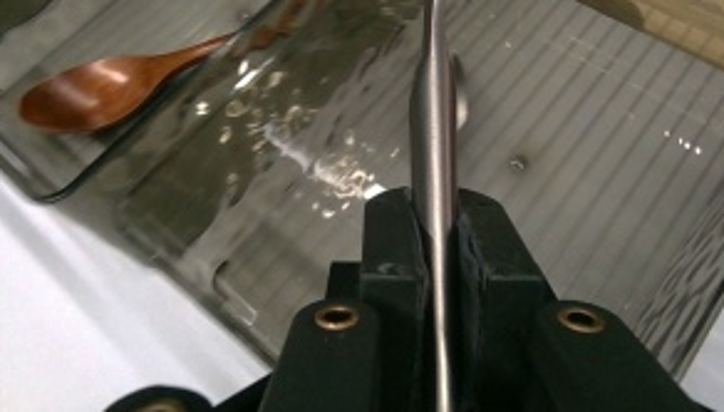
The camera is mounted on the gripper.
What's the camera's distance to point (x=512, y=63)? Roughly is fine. Roughly 0.26 m from the viewpoint.
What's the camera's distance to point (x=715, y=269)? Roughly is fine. Roughly 0.15 m from the viewpoint.
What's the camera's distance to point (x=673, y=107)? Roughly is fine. Roughly 0.24 m from the viewpoint.
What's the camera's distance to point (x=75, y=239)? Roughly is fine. Roughly 0.25 m from the viewpoint.
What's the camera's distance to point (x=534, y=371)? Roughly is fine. Roughly 0.07 m from the viewpoint.
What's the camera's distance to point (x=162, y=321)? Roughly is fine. Roughly 0.23 m from the viewpoint.
